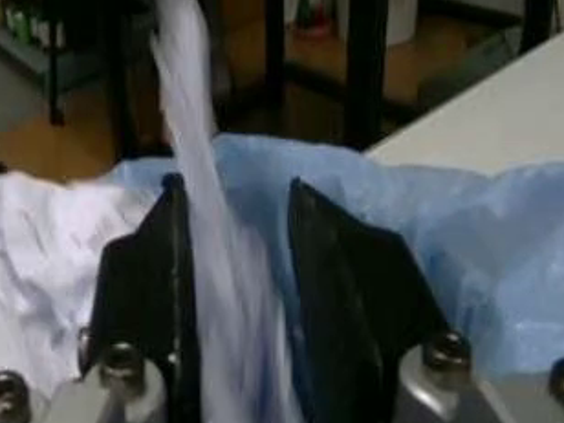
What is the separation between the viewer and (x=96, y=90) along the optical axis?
2526mm

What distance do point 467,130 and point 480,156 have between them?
0.025 metres

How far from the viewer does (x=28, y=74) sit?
2722 millimetres

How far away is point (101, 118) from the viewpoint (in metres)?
2.317

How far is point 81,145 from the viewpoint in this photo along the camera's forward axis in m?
2.147

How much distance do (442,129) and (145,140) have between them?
1.748 metres

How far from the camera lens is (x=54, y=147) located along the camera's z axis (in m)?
2.159

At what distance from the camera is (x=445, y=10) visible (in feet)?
9.768

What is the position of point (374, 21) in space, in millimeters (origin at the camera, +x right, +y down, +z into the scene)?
(155, -248, 1081)

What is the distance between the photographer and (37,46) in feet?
8.747

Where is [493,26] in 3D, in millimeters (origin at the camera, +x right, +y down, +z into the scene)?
(923, -617, 2853)

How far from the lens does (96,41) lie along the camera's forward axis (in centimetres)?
194.2

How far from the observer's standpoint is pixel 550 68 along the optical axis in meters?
0.421

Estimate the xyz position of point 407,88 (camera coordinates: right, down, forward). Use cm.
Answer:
(46.8, -35.3, 240.5)
